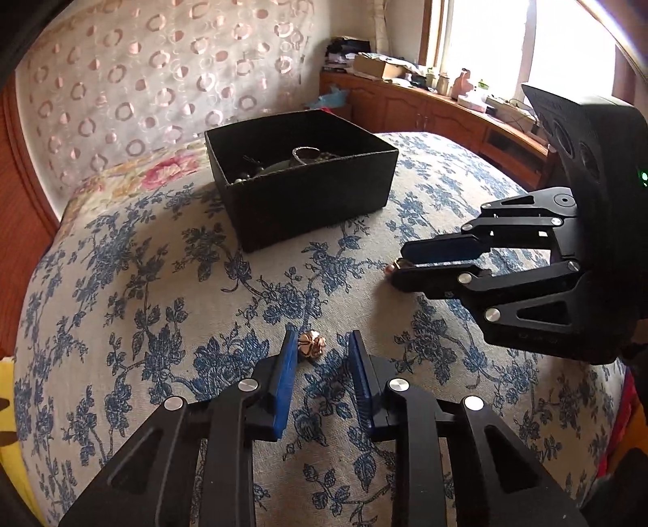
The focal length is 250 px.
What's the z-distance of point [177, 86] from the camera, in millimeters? 1161 millimeters.
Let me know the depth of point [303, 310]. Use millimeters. 144 millimeters.
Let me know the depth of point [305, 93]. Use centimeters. 170.8 centimeters.
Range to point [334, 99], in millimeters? 1483 millimeters.
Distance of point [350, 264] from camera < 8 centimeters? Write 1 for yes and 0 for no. 0
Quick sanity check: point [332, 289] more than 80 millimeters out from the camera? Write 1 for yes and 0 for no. 1
